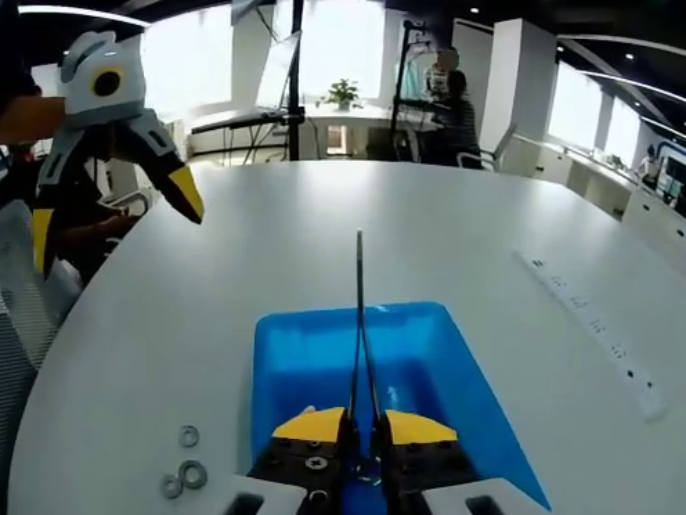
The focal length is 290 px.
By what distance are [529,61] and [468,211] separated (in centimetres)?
404.4

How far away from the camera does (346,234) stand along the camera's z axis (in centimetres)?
37.5

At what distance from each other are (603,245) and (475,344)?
0.471 metres

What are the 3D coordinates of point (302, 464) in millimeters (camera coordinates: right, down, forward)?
(-12, 55, 64)

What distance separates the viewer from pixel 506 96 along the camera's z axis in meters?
3.059

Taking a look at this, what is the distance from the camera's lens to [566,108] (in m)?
3.211

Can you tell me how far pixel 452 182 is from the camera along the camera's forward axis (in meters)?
0.624

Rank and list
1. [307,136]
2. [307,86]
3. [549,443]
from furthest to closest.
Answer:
[307,86]
[307,136]
[549,443]

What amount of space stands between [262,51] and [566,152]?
400.7cm

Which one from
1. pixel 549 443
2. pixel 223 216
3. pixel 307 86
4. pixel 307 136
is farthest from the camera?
pixel 307 86

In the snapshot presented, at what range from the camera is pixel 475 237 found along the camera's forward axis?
0.387 metres

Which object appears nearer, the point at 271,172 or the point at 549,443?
the point at 549,443

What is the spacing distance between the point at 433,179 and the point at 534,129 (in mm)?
3931

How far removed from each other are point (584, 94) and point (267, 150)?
526.6 centimetres

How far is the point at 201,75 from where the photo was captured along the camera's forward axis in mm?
3280

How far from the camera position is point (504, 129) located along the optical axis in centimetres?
324.8

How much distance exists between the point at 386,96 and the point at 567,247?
398.5 centimetres

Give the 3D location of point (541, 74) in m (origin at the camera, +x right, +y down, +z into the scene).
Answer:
(2.635, -2.632, 2.744)

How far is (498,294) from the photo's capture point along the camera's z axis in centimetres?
27.9

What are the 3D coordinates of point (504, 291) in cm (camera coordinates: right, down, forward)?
(17.5, 3.5, 28.3)

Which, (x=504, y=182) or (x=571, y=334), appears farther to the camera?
(x=504, y=182)

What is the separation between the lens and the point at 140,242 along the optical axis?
0.352 meters
